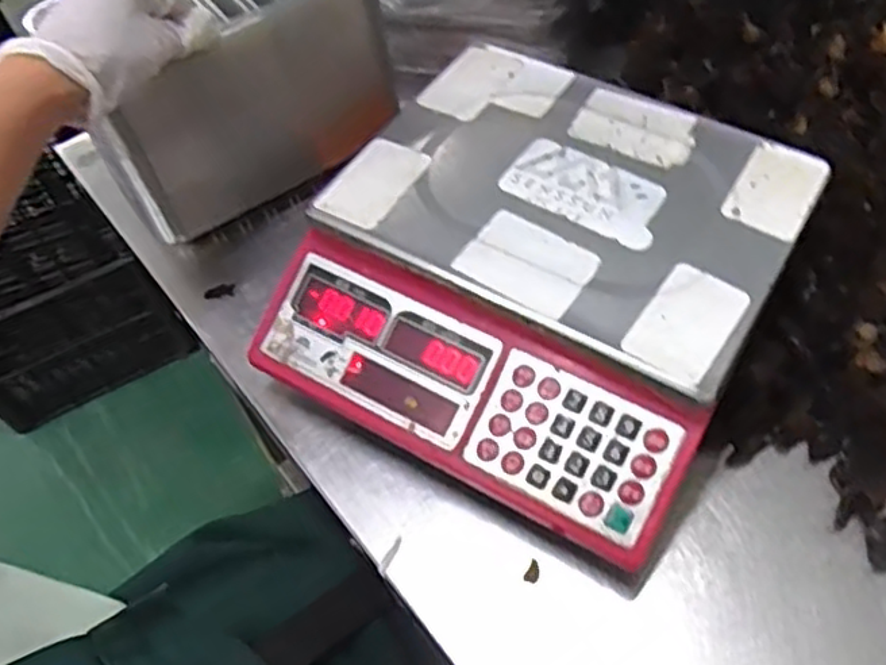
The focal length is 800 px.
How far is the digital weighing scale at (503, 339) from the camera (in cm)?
57.1
